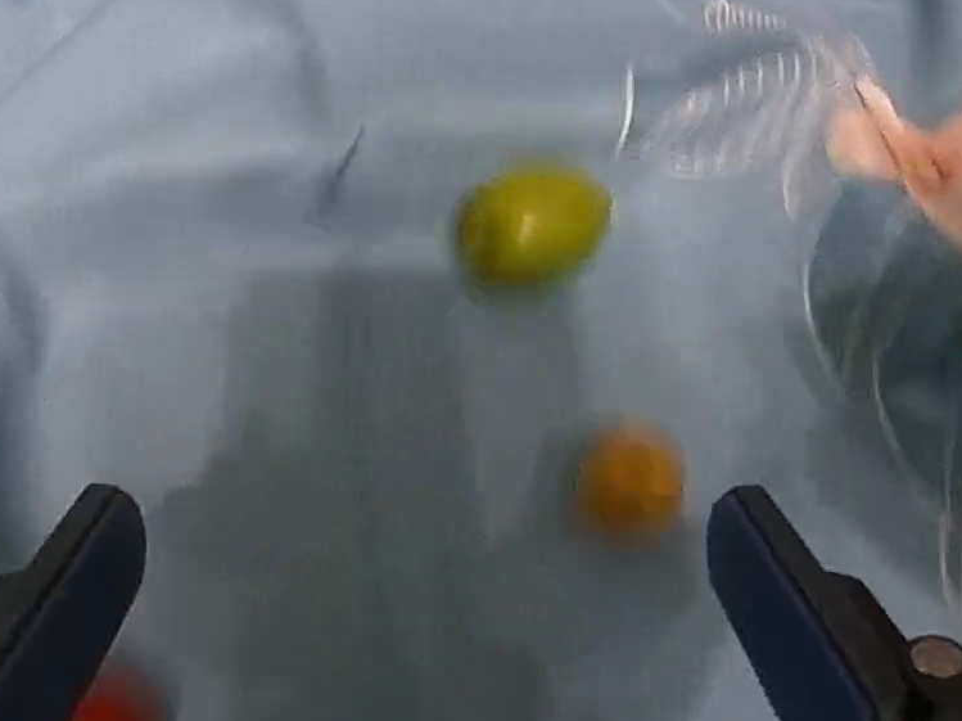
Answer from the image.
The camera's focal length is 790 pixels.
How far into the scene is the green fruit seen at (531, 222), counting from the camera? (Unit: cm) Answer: 20.1 cm
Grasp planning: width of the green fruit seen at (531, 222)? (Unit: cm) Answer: 4.2 cm
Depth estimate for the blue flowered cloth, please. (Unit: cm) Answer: 22.3 cm
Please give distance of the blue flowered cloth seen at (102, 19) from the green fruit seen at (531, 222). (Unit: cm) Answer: 14.8 cm
